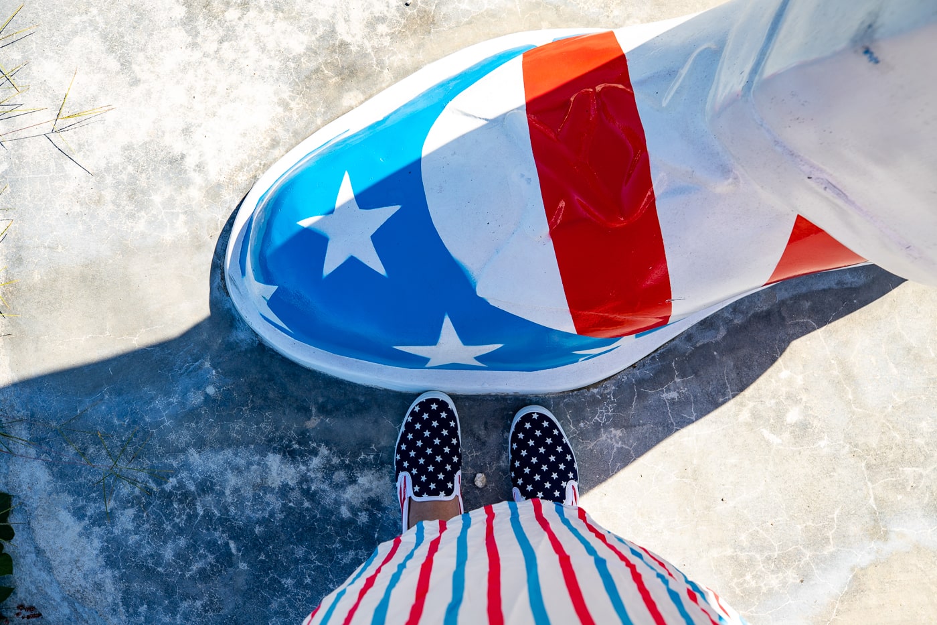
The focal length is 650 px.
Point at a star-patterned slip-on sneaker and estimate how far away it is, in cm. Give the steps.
Position in the image: (429, 452)
Edge pixels: (405, 531), (437, 390)
Size in the image = sqrt((437 - 405)^2 + (531 - 390)^2) = 145 px
Physical size ≈ 21.0 cm
Depth = focal length * physical size / size in the image = 650 * 21.0 / 145 = 94.1 cm
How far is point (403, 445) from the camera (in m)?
0.950
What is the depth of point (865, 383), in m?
0.979
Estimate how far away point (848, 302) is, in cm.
98.2
